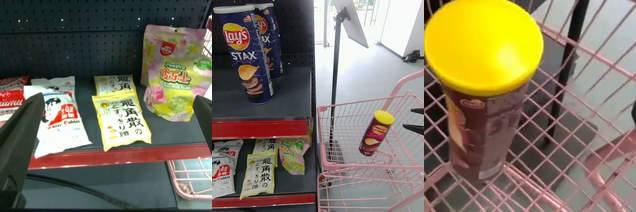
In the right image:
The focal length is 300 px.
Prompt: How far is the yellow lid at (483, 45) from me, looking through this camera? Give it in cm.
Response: 18.6 centimetres

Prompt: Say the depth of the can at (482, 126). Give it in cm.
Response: 21.8 centimetres

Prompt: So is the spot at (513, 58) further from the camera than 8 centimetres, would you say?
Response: yes

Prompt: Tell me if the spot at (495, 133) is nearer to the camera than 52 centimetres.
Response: yes

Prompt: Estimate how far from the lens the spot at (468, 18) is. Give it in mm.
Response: 194 millimetres

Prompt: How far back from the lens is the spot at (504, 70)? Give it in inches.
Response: 7.2 inches

